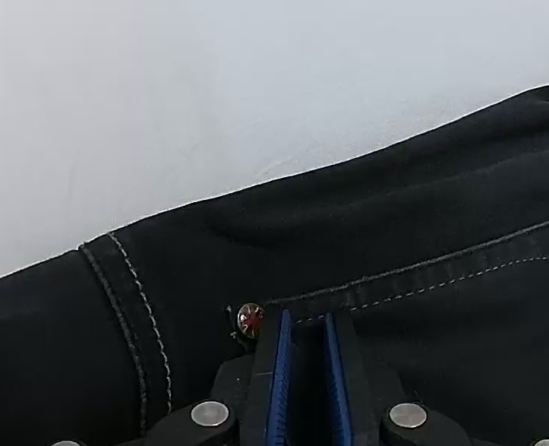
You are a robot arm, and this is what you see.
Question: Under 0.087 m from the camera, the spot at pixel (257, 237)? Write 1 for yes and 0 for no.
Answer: 0

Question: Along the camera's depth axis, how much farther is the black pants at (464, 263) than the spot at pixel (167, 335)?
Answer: Approx. 0.025 m.

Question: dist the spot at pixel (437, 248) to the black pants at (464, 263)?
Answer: Approx. 0.011 m.

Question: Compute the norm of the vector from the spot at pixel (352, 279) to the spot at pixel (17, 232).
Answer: Approx. 0.107 m.

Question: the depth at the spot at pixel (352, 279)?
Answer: Approx. 0.135 m.

